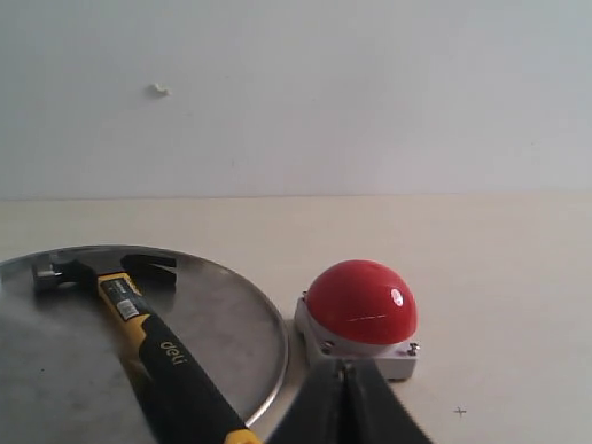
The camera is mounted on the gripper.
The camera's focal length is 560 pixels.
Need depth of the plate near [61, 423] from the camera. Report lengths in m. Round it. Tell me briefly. The distance between the lens and the plate near [61, 423] is 0.35 m.
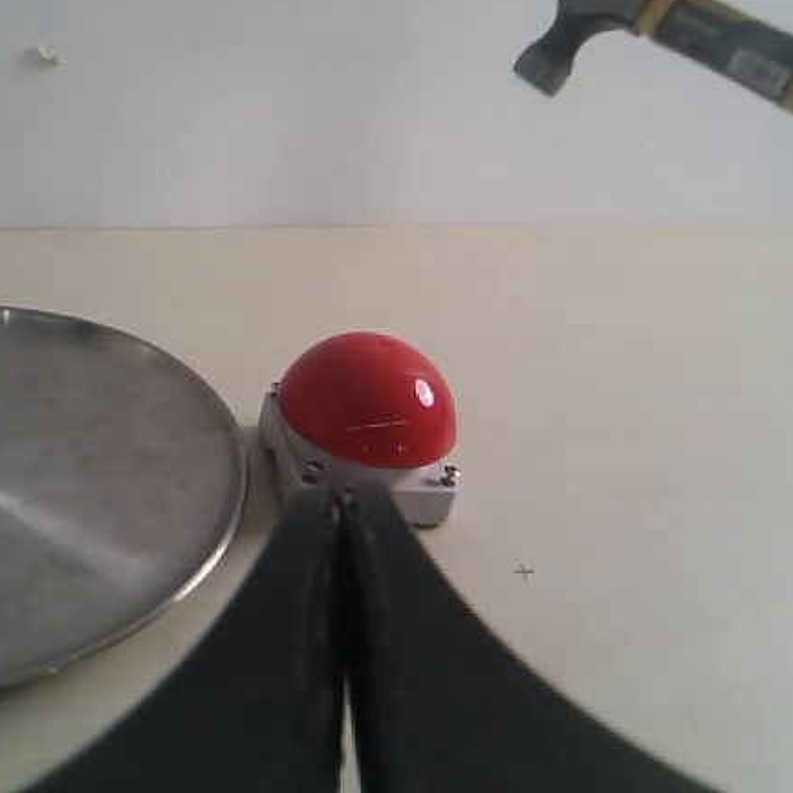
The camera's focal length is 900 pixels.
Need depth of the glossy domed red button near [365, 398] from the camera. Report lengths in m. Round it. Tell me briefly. The distance between the lens and the glossy domed red button near [365, 398] is 0.44 m.
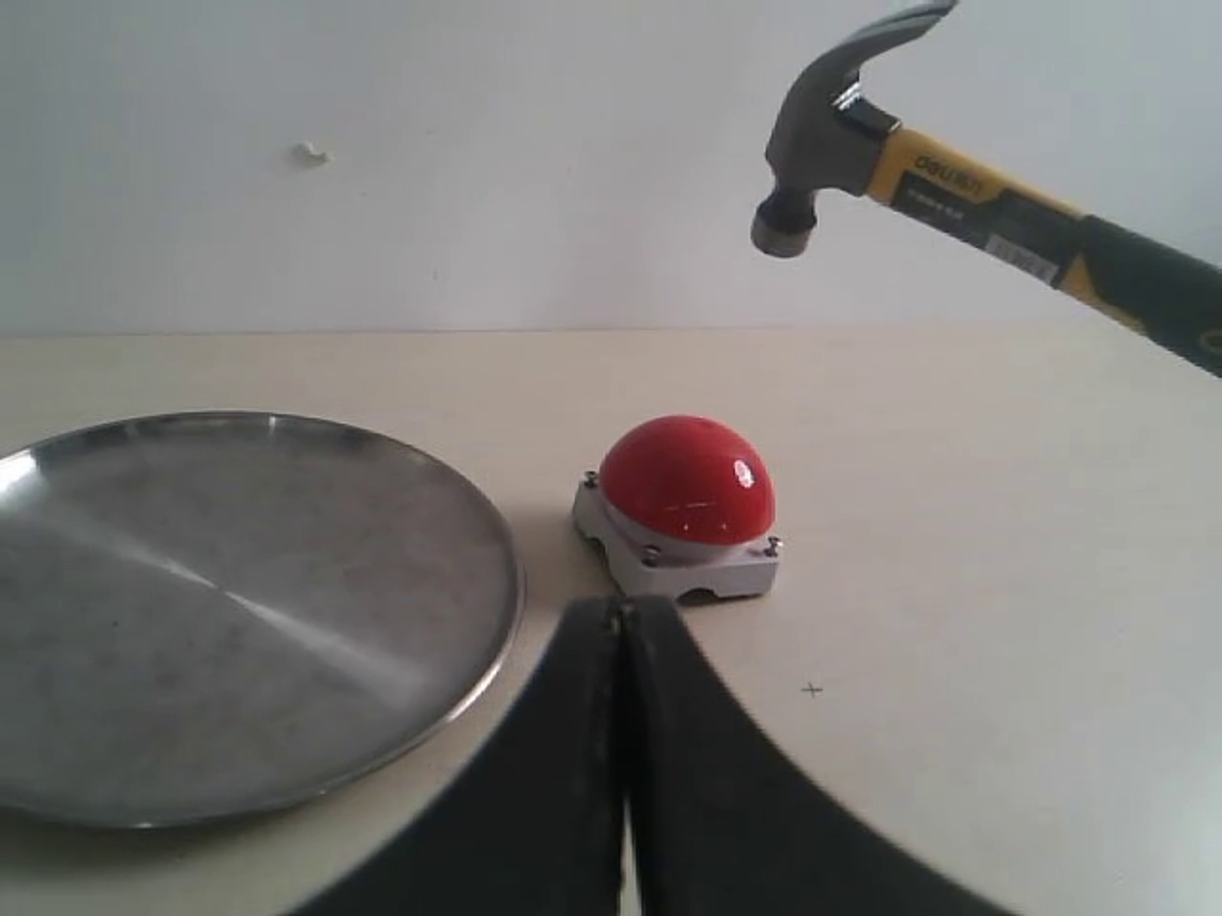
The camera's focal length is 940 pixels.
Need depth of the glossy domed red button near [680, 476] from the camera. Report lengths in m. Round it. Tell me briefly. The distance between the lens and the glossy domed red button near [680, 476] is 0.45 m.
